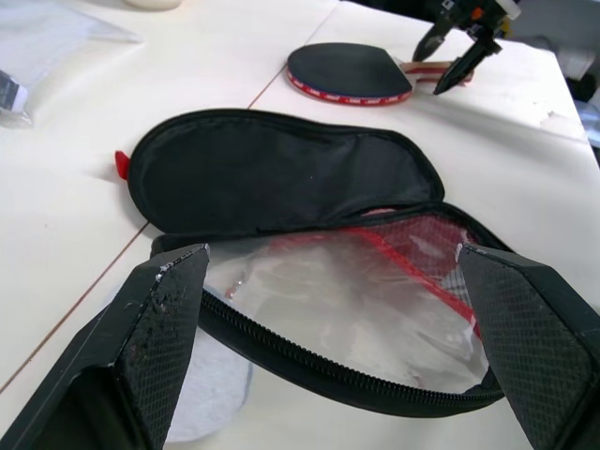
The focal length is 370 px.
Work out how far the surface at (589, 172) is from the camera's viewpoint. 40.5 centimeters.
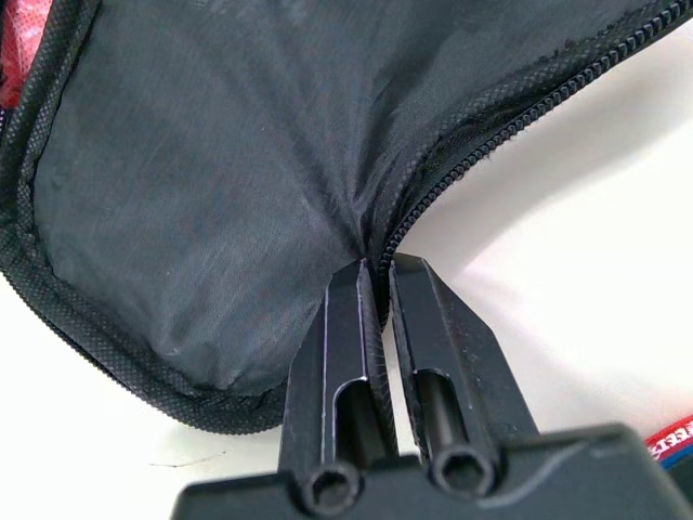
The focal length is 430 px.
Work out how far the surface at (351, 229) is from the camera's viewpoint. 10.3 centimeters.
